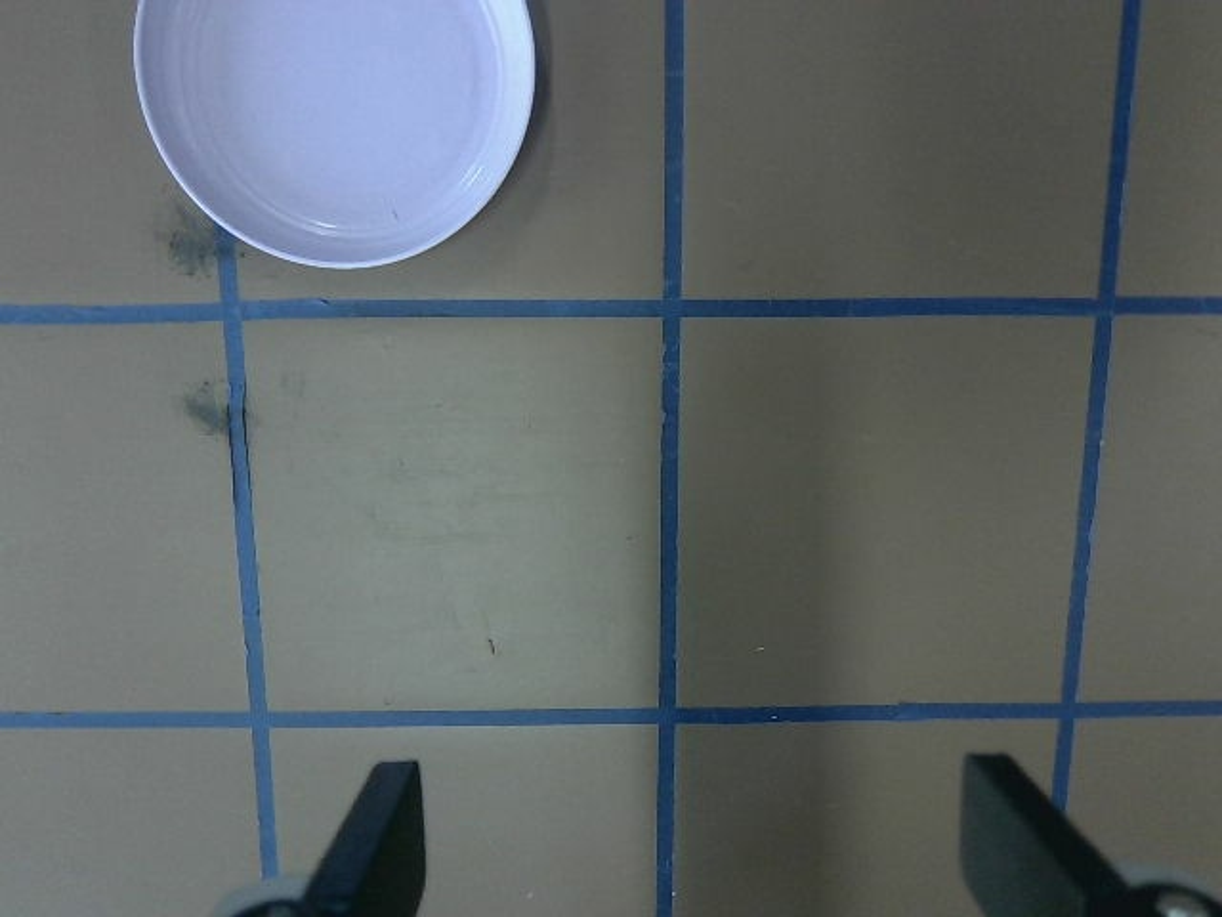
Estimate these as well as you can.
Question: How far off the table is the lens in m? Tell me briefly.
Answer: The lens's height over the table is 0.494 m.

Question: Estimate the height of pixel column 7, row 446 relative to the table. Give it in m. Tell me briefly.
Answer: Pixel column 7, row 446 is 0.000 m above the table.

